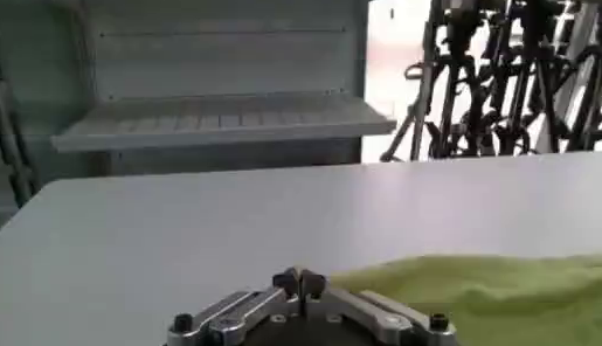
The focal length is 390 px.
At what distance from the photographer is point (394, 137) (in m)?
1.479

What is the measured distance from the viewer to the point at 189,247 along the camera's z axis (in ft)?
1.310

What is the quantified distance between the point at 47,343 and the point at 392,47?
1.391 m

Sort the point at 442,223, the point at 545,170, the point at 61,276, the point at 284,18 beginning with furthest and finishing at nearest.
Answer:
1. the point at 284,18
2. the point at 545,170
3. the point at 442,223
4. the point at 61,276

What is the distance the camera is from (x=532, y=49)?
4.185 feet

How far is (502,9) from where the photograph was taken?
1.057 m

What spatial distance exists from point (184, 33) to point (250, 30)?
212 mm

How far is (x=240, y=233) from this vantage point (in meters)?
0.428

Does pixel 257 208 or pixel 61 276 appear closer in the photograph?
pixel 61 276

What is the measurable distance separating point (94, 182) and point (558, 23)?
5.393ft

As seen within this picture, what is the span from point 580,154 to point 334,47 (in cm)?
83.8

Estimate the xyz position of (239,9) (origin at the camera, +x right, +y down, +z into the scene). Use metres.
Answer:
(-0.198, -0.515, 1.225)

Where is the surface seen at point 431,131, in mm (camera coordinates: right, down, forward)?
(443, -140, 1351)

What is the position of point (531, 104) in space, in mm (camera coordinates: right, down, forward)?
(827, -245, 1450)

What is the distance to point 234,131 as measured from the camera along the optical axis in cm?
101.0

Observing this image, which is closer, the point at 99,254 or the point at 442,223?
the point at 99,254

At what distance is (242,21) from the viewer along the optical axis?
48.81 inches

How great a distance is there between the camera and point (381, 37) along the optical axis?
55.18 inches

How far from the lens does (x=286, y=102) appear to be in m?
1.259

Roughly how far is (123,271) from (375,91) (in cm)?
125.1

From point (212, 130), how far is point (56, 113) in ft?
1.389

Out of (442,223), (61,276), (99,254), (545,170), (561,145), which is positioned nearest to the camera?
(61,276)

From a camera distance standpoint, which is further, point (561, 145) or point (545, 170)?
point (561, 145)
